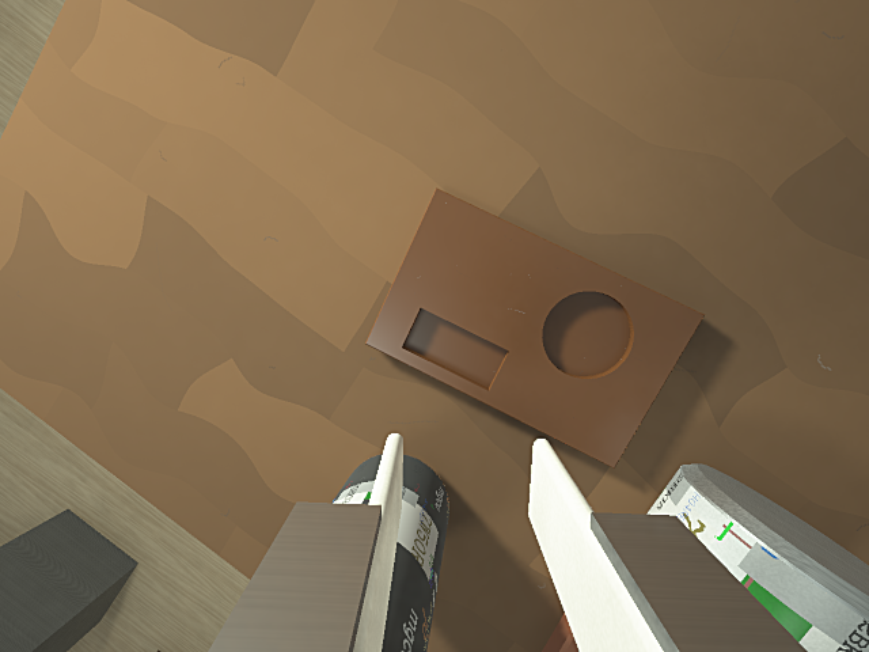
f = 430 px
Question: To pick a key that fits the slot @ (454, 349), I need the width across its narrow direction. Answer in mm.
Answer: 21 millimetres

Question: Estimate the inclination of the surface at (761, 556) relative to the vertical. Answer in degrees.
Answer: 40 deg

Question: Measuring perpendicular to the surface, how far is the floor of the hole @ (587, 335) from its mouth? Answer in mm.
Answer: 5 millimetres

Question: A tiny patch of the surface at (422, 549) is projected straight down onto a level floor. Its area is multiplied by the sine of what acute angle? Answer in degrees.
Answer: 0 deg

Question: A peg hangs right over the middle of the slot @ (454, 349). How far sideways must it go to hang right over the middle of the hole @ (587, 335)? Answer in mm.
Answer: 58 millimetres

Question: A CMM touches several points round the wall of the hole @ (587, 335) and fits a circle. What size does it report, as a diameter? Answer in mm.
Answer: 38 millimetres

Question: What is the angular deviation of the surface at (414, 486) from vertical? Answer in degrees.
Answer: 0 deg

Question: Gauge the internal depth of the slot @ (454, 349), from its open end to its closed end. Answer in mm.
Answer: 5 millimetres

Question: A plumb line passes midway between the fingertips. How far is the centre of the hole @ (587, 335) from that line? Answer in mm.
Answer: 54 millimetres

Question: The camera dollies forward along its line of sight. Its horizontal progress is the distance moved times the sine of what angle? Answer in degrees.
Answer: 10 deg

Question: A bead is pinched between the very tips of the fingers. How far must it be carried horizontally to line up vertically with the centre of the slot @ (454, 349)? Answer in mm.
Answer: 21 millimetres

